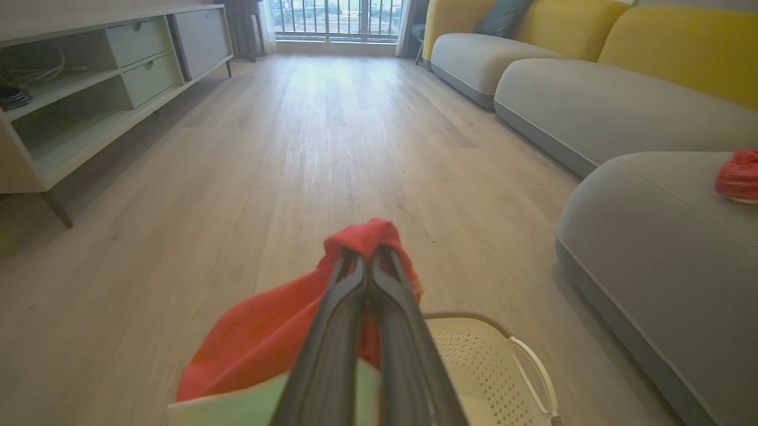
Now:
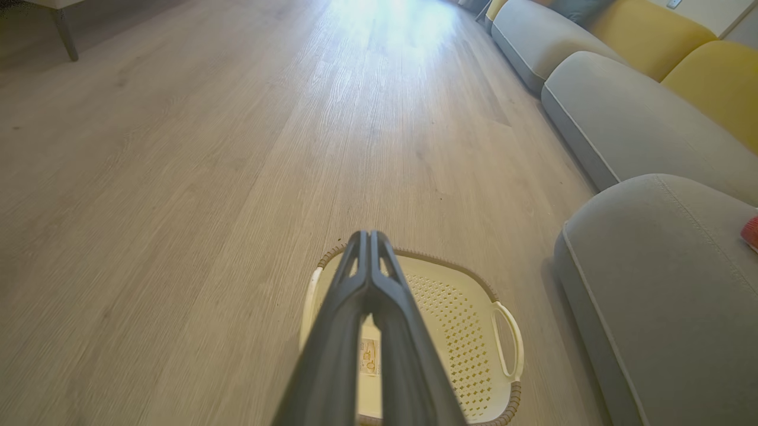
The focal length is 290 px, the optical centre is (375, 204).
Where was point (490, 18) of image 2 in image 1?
[427, 58]
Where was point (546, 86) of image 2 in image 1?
[496, 101]
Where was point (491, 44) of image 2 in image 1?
[436, 80]
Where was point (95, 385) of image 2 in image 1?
out of view
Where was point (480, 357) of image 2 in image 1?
[516, 399]
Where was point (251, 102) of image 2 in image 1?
[235, 211]
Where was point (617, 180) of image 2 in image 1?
[592, 166]
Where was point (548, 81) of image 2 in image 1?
[496, 95]
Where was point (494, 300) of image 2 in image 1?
[508, 336]
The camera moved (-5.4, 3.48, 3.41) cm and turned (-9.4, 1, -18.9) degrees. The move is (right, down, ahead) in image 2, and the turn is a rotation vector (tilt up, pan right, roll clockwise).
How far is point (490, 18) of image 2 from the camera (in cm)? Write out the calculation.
Match in image 1: (427, 58)
Lens distortion: small
Corrected for the turn = (427, 58) rotated by (9.4, -1, 18.9) degrees = (484, 22)
Disparity in x = 484 − 490 = -6 px, too small to triangulate
Depth ≈ 249.3 cm
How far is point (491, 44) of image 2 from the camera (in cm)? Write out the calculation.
Match in image 1: (436, 80)
Lens distortion: small
Corrected for the turn = (436, 80) rotated by (9.4, -1, 18.9) degrees = (483, 50)
Disparity in x = 483 − 491 = -8 px, too small to triangulate
Depth ≈ 228.1 cm
